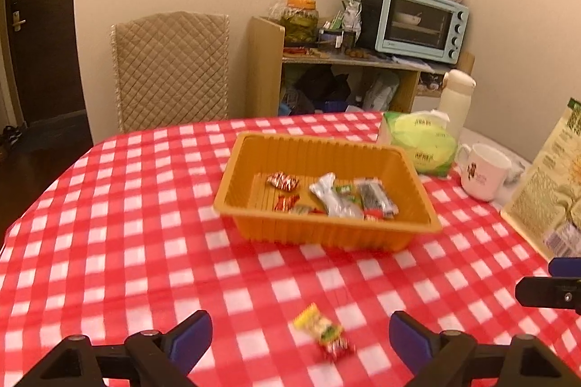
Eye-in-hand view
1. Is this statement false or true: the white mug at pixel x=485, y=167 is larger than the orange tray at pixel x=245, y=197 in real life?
False.
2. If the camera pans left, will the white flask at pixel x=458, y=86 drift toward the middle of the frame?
No.
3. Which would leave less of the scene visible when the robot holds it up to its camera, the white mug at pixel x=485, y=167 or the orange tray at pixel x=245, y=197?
The orange tray.
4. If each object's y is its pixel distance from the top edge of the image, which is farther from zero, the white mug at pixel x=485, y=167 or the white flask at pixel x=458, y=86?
The white mug.
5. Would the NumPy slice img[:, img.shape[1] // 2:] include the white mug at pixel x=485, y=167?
Yes.
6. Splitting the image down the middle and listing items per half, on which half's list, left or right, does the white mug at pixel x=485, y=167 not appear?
Left.
